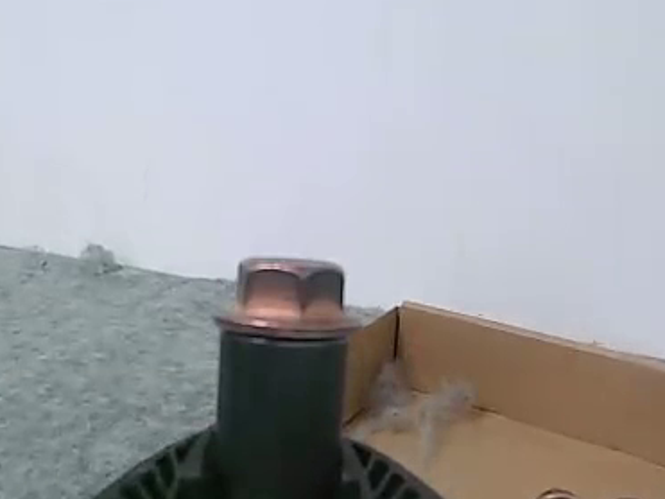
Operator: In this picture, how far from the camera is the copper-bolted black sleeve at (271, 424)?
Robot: 115 millimetres.
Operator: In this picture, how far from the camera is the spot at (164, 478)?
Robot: 114 millimetres.
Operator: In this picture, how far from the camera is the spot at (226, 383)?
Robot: 117 millimetres.
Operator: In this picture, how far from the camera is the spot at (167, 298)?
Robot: 554 millimetres.
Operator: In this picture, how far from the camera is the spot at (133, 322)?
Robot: 506 millimetres.
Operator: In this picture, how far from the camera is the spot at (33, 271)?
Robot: 602 millimetres.
